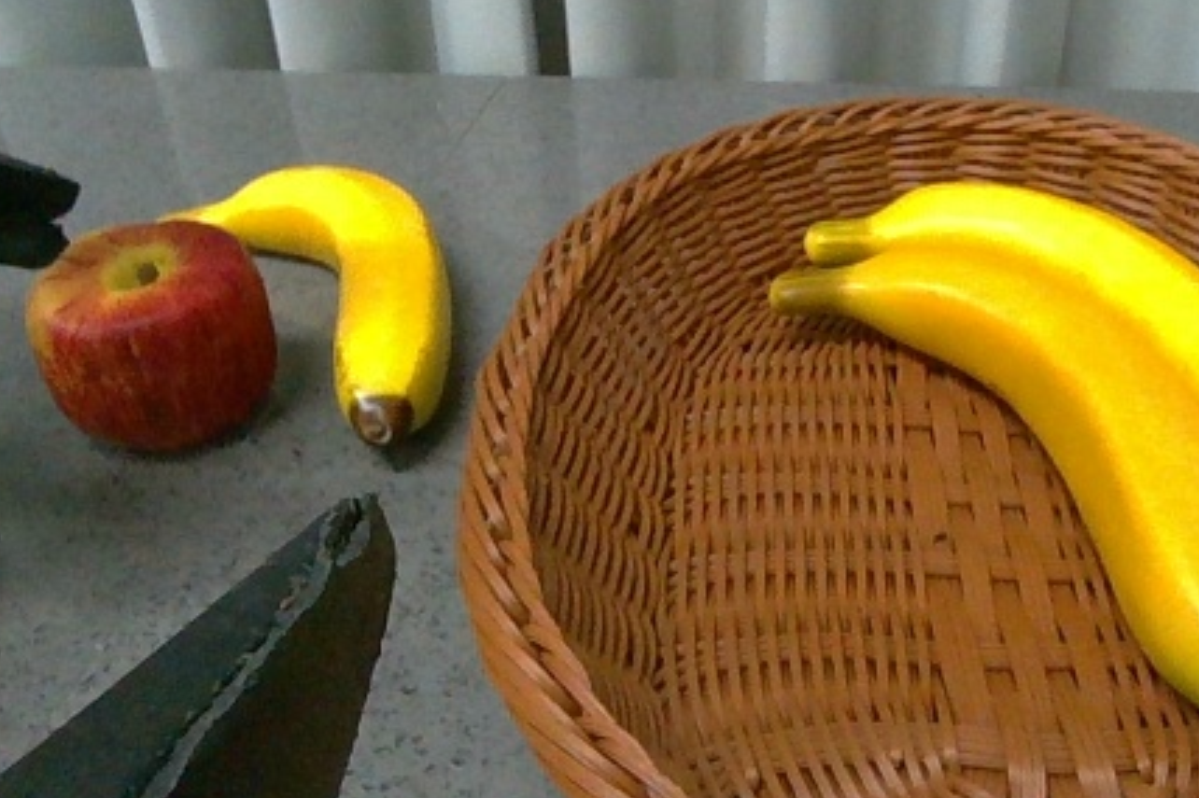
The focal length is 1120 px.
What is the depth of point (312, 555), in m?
0.088
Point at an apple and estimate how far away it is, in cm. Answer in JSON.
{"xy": [147, 317], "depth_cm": 33.0}
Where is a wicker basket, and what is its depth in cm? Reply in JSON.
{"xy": [802, 634], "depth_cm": 27.7}
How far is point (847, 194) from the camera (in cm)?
42.3
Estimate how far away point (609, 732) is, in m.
0.190
